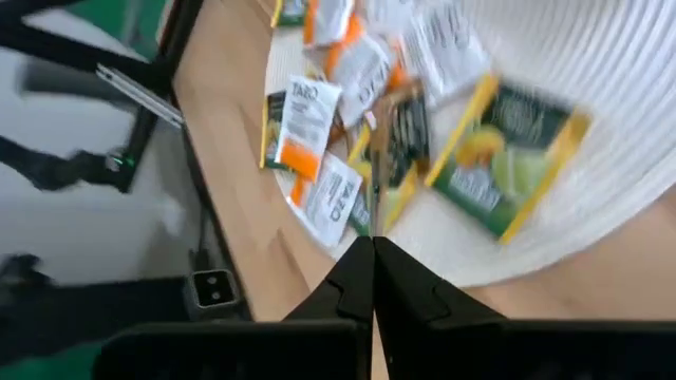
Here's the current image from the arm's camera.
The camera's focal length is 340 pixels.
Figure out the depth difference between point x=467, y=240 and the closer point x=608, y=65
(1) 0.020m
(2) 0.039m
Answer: (2)
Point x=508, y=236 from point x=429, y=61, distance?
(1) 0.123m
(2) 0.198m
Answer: (1)
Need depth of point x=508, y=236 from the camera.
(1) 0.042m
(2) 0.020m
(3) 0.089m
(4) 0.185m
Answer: (4)
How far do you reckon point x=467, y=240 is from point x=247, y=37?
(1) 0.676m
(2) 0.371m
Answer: (2)
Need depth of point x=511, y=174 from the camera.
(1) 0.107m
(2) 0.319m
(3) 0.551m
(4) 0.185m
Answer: (4)
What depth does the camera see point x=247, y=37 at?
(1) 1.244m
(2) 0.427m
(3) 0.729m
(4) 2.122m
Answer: (2)
